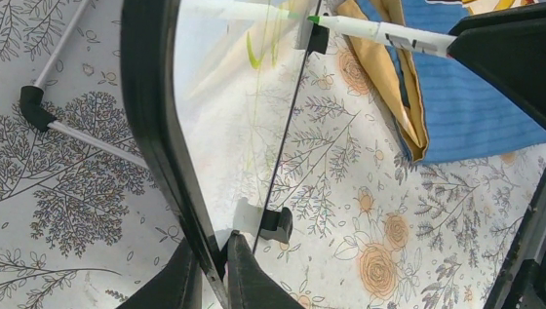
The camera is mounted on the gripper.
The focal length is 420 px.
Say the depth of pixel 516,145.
I'd estimate 0.496 meters.

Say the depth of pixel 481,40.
I'd estimate 0.202 meters.

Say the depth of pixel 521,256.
I'd estimate 0.448 meters.

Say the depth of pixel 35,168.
I'd estimate 0.204 meters.

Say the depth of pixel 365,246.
I'd estimate 0.323 meters.

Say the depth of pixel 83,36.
I'd estimate 0.244 meters.

